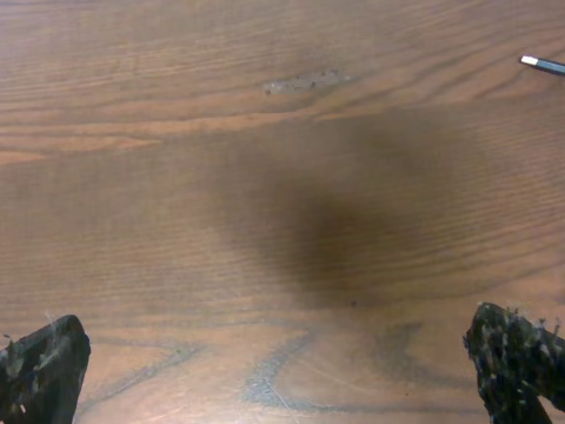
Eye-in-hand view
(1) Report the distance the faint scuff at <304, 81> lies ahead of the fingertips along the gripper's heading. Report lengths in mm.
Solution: 307 mm
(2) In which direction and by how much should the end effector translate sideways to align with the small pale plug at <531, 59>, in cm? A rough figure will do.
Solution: right 24 cm
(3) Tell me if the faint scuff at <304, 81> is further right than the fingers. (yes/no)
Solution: yes
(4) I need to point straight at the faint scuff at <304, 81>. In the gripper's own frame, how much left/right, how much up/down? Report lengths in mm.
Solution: right 33 mm; up 32 mm
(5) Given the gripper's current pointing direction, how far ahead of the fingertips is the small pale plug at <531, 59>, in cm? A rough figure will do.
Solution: 30 cm
